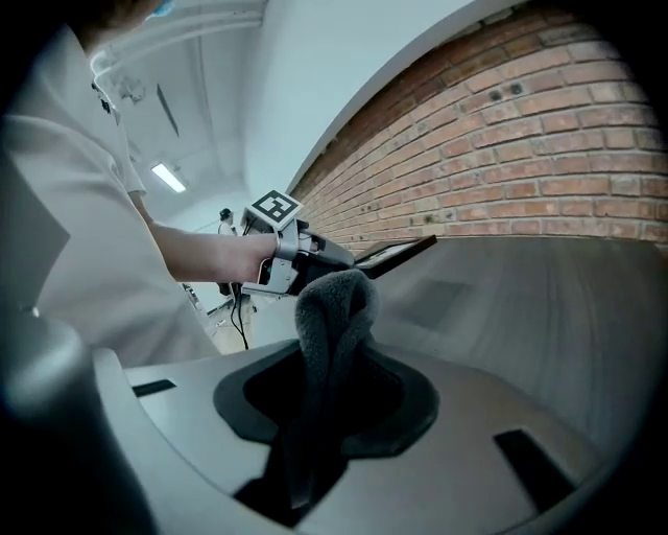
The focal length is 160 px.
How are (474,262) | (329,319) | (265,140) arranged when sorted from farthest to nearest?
(265,140)
(474,262)
(329,319)

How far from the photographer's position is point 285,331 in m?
0.442

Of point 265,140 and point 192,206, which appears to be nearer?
point 265,140

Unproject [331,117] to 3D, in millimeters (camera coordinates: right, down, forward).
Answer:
(-9, -707, 604)

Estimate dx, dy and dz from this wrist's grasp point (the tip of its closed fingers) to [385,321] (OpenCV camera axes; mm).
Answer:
(123, 75, 219)

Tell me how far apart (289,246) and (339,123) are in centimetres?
82.0

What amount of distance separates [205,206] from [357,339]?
478.5 centimetres

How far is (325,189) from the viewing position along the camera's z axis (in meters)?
1.192

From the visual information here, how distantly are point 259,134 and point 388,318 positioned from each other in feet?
7.111

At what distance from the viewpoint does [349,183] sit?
939 millimetres

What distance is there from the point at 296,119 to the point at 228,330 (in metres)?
2.977

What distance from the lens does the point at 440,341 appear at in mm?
220

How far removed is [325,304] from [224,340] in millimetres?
2779

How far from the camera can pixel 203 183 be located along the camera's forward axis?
2994mm

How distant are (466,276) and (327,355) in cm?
41.8

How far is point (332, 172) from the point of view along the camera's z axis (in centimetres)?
102.2

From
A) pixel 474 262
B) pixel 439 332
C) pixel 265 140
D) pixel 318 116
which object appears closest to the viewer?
pixel 439 332

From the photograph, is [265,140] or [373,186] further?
[265,140]

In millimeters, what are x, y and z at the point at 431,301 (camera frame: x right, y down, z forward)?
(222, 86, 317)

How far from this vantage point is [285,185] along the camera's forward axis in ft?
4.846

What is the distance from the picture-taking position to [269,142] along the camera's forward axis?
4.298 ft

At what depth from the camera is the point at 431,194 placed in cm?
55.9

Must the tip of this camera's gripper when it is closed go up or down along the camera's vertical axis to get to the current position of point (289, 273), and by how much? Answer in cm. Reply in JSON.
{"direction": "up", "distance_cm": 3.9}

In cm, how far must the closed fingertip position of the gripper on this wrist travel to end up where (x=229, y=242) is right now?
18.0

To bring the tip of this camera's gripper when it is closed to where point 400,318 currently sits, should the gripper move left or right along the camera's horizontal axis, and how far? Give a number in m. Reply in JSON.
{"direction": "right", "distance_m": 0.152}

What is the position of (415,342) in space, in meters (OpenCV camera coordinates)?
(0.146, 0.140, 0.243)

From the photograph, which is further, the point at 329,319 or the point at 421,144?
the point at 421,144
